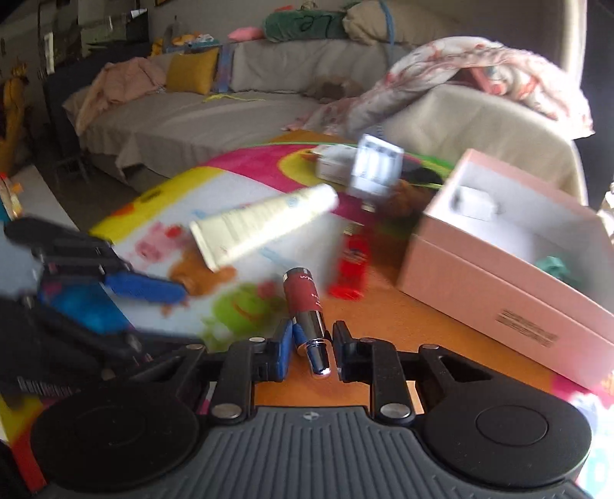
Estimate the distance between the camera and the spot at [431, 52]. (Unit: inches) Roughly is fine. The spot at [431, 52] lies at roughly 16 in from the camera.
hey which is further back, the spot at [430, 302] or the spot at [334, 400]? From the camera's viewpoint, the farther of the spot at [430, 302] and the spot at [334, 400] is the spot at [430, 302].
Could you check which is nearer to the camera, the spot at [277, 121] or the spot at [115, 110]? Between the spot at [277, 121] and the spot at [115, 110], the one that comes first in depth is the spot at [277, 121].
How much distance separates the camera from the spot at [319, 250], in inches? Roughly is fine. The estimated depth of the spot at [319, 250] from the camera is 9 in.
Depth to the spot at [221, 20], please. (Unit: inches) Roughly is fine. The spot at [221, 20] appears at a camera distance of 49 in.
